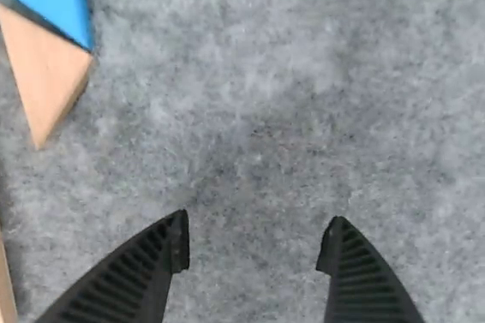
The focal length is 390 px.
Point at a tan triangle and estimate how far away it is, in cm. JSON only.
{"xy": [40, 77], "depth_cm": 12.2}
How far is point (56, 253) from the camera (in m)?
0.136
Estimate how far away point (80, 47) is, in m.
0.126
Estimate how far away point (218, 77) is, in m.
0.132
